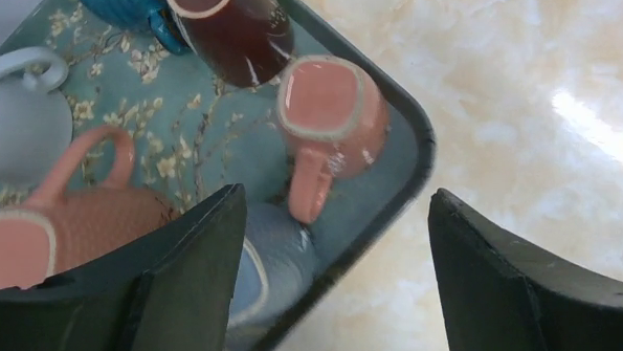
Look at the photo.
**Which side of the pink mug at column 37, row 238 do I put my fingers on to slide it closer to the gripper, right or left, in the camera view?**
Left.

**Does the pink mug come before or after the image centre in a right-to-left scan?**
After.

**Moving the tray at column 200, row 125 away from the photo's centre by pulling: which side is the puller on, right or left?**
Left.

**Nudging the tray at column 200, row 125 so it sits nearer the image's vertical centre line means moving it which way, left or right?**
Right.

